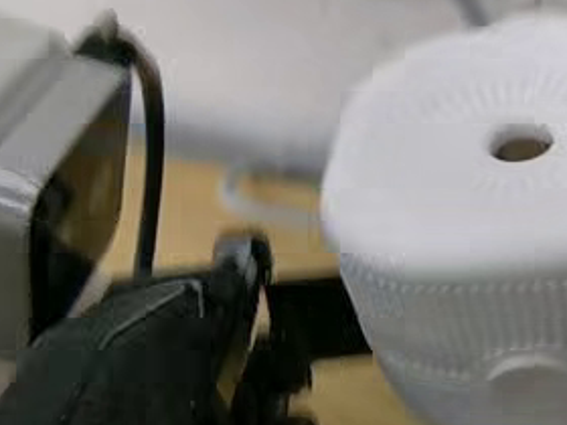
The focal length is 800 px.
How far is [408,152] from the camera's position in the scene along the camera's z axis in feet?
0.320

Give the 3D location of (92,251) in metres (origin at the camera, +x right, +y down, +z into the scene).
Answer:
(-0.032, 0.007, 0.142)

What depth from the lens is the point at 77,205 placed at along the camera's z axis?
0.132 meters

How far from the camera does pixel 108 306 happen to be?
93mm

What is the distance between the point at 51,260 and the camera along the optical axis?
126 millimetres

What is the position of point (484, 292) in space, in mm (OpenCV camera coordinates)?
(23, 9, 88)

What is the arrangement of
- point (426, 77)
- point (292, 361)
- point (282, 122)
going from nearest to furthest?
point (426, 77) < point (292, 361) < point (282, 122)

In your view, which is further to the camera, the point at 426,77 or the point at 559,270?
the point at 426,77

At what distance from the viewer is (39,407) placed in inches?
2.79

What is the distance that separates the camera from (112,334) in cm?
8.2

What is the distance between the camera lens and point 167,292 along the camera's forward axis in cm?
9.9

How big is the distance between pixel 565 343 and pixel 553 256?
1.3 cm

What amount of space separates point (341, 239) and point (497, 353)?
0.024 m

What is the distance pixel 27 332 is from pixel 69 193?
0.023 m

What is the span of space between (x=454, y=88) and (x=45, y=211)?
62mm

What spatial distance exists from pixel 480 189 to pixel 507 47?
2.7cm

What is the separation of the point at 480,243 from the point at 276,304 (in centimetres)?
9.3

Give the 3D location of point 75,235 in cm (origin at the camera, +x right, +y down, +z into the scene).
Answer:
(-3.3, 0.4, 13.3)

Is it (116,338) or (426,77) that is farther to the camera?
(426,77)

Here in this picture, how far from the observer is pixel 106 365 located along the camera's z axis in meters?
0.077

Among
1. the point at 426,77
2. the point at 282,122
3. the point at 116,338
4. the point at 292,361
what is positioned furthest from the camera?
the point at 282,122

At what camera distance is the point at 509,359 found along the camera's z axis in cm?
9.5
